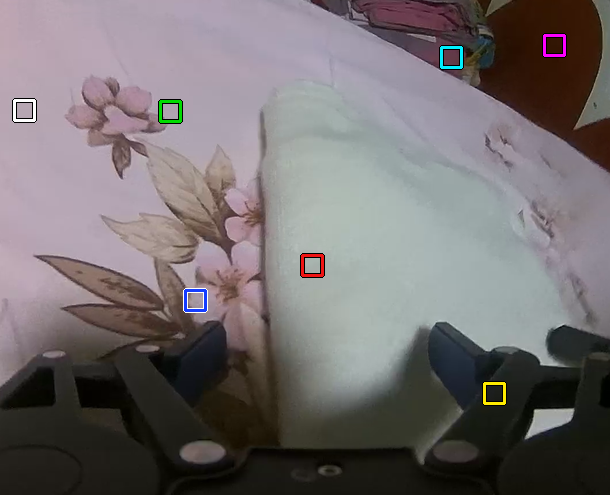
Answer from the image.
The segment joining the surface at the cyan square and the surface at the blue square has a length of 1276 millimetres.
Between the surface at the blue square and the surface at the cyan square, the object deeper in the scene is the surface at the cyan square.
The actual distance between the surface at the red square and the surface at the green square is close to 104 millimetres.
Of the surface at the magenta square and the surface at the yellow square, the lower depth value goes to the surface at the yellow square.
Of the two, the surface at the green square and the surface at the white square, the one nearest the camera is the surface at the white square.
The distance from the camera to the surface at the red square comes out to 172 millimetres.
